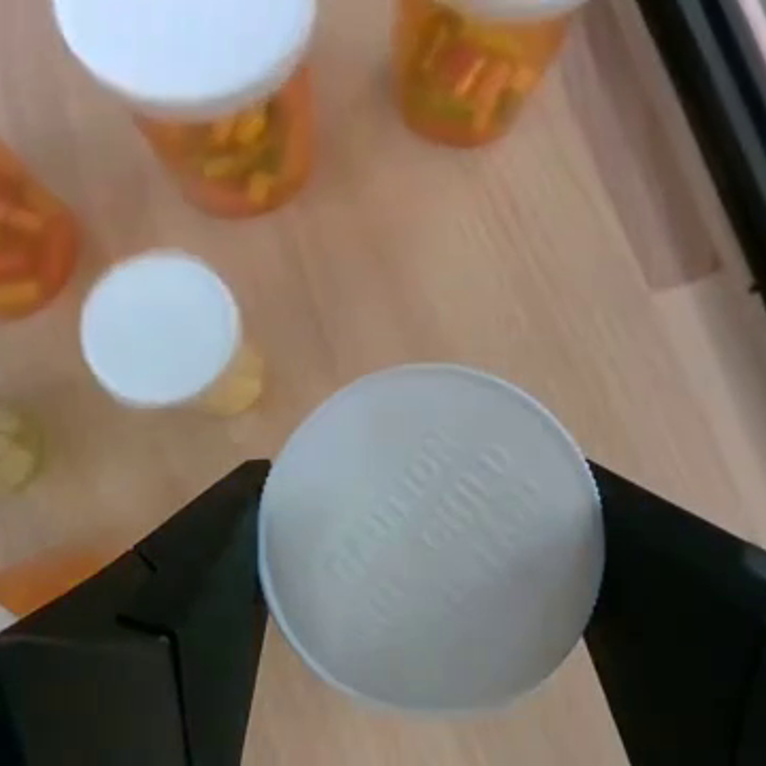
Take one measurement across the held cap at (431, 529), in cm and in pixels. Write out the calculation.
Real size ≈ 4.4 cm
Edge pixels: (431, 364), (431, 709)
Size in the image = 709 − 364 = 345 px
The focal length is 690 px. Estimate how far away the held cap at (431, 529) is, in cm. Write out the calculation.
Depth = focal length × real size ÷ size in the image = 690 × 4.4 ÷ 345 = 8.8 cm
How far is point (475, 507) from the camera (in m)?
0.088
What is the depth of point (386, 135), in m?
0.185
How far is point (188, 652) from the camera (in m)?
0.064
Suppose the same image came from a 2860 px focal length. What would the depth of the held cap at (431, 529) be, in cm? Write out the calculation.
Depth = focal length × real size ÷ size in the image = 2860 × 4.4 ÷ 345 = 36.5 cm
